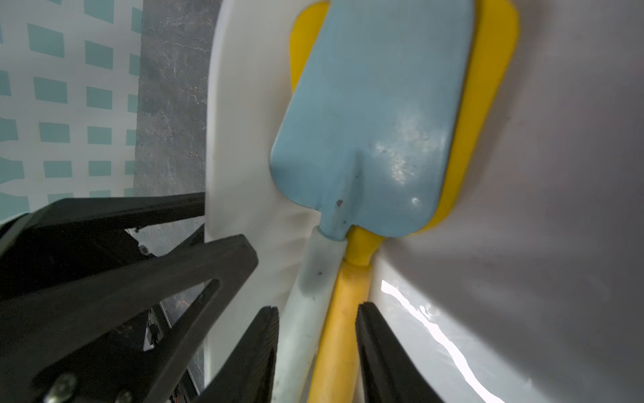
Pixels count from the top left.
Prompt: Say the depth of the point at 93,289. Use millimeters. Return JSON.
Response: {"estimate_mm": 68}

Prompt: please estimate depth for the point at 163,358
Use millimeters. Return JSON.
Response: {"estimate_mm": 86}

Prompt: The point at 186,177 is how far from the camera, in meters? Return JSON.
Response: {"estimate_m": 0.267}

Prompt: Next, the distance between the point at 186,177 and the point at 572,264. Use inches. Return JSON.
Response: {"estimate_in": 12.3}

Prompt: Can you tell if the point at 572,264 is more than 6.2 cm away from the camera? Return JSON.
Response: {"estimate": true}

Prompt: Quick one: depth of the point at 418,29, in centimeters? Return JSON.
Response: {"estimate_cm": 7.4}

